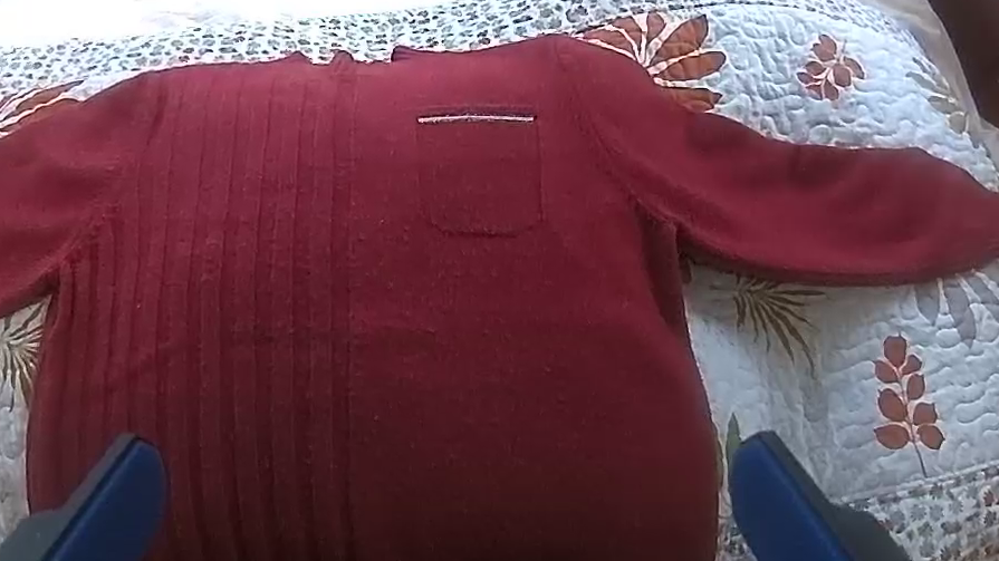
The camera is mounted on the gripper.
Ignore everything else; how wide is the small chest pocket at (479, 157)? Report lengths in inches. 3.4 in.
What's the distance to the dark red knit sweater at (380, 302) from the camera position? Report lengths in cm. 43.0 cm.
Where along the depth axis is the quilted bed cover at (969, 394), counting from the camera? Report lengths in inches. 17.1 in.
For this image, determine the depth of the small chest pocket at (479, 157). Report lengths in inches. 19.2 in.
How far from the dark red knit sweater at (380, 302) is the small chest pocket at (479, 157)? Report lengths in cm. 13.1 cm.
